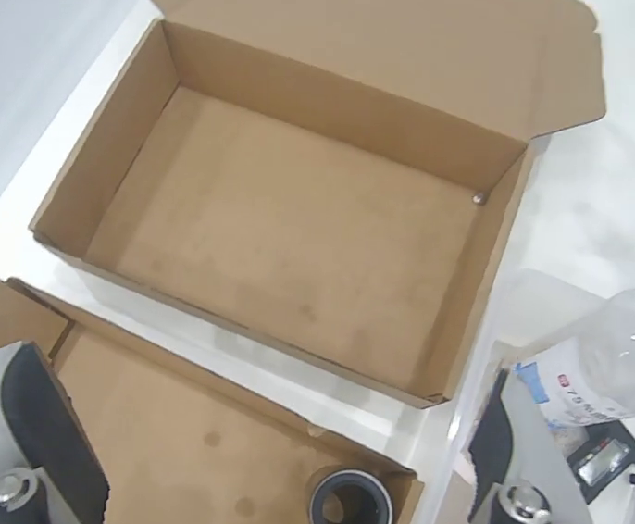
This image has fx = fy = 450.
the spot at pixel [354, 91]/the spot at pixel [54, 449] farther from lens = the spot at pixel [354, 91]
the spot at pixel [575, 208] observed depth = 42.6 centimeters
depth reading for the spot at pixel [292, 130] = 43.6 centimeters
the spot at pixel [176, 70] depth estimate = 43.3 centimeters
3D dist the spot at pixel [354, 91] to the spot at pixel [176, 70] = 17.1 centimeters
